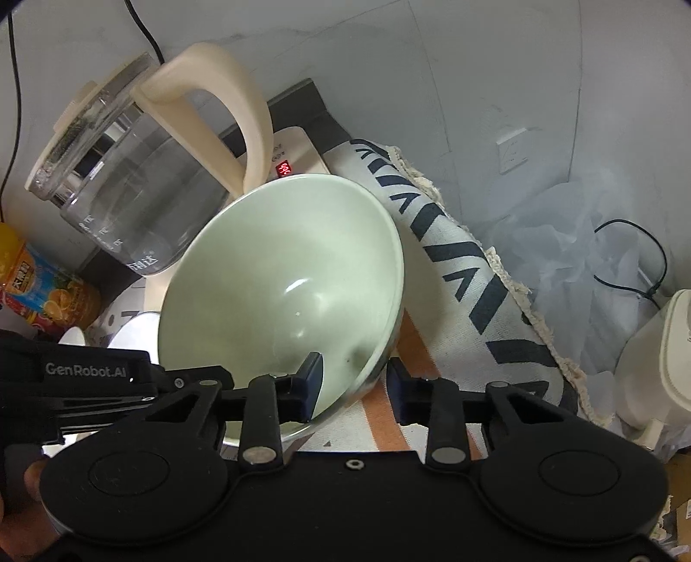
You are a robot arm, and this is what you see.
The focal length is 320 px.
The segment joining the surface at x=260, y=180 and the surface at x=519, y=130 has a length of 55.2 cm.
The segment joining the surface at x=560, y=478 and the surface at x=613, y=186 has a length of 82.4 cm.
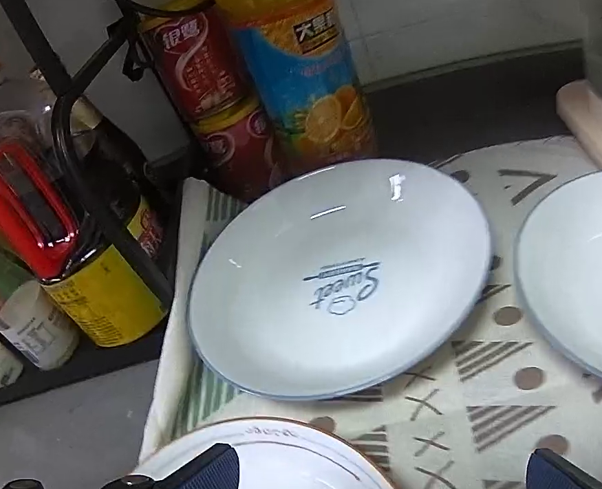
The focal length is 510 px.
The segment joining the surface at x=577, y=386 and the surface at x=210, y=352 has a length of 21.5 cm.
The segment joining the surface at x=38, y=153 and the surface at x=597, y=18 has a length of 38.0 cm.
